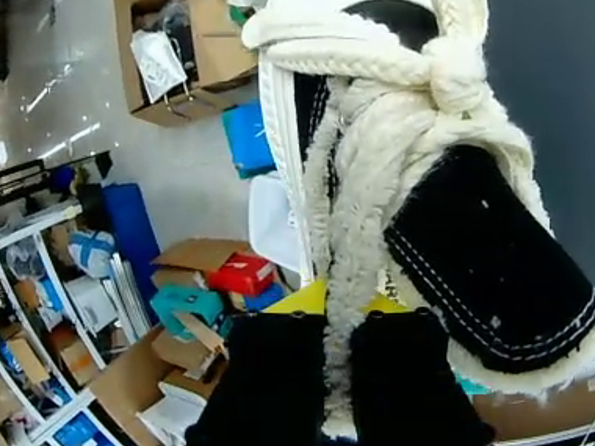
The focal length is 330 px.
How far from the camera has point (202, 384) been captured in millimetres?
1524

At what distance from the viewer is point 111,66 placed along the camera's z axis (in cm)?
170.9

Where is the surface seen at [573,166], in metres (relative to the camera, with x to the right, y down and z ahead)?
(0.367, -0.058, 0.325)

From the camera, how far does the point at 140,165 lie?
187.6 cm

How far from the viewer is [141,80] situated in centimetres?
112.9

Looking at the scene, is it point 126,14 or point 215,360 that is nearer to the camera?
point 126,14

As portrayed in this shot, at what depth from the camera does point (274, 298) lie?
1486 mm

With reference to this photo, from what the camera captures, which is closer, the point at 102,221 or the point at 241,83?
the point at 241,83

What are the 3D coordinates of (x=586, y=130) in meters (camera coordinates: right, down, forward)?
(0.375, -0.102, 0.298)

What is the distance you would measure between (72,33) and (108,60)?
0.672 m

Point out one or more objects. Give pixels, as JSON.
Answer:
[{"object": "shoe", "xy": [494, 246]}]

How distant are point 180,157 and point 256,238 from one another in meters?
0.755

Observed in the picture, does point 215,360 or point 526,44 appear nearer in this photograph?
point 526,44

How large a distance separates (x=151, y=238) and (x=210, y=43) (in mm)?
1445

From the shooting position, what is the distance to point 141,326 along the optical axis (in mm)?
1957

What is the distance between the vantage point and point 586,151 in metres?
0.308

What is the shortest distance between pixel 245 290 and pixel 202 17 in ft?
3.620

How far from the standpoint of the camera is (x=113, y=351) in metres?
2.129
